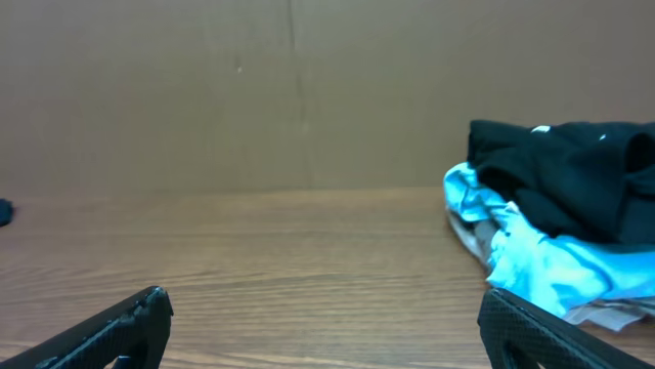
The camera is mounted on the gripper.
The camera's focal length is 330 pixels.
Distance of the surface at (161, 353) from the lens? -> Roughly 9 centimeters.
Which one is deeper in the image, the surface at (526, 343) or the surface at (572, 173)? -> The surface at (572, 173).
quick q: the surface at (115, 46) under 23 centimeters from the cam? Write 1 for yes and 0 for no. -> 0
